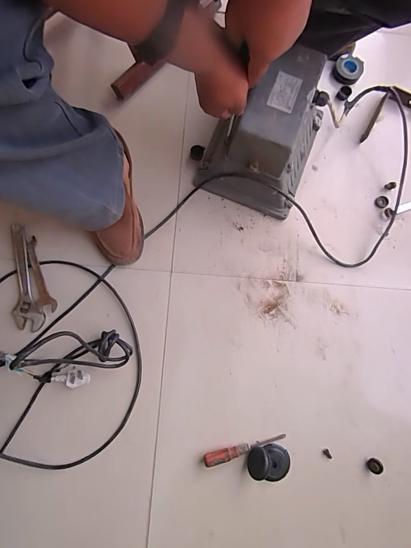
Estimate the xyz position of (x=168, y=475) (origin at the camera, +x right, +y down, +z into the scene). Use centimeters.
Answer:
(-6.2, 33.8, 52.1)

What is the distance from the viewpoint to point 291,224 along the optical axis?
0.621 meters

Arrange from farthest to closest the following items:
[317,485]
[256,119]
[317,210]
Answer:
[317,210] > [317,485] > [256,119]

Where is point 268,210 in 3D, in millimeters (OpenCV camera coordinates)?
(125, -127, 617)

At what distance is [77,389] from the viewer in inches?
21.17

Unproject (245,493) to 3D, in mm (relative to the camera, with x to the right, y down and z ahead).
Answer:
(67, 366, 519)

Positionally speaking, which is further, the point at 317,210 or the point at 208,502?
the point at 317,210

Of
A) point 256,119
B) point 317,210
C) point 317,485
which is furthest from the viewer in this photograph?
point 317,210

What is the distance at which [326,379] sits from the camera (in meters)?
0.563

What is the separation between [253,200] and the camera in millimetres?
613

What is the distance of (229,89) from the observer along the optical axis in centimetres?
39.2

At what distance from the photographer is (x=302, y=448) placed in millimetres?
538

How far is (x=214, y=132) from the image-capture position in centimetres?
64.0

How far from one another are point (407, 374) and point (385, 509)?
228 millimetres

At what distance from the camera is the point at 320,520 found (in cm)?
51.2

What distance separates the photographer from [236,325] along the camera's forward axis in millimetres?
577

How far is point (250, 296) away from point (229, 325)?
2.63 inches

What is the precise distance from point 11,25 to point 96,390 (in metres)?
0.498

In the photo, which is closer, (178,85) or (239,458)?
(239,458)

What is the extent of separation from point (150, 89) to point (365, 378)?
28.06 inches

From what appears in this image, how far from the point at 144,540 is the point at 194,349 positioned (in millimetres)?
311

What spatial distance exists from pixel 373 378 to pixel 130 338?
0.449 metres

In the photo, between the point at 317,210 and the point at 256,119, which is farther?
the point at 317,210
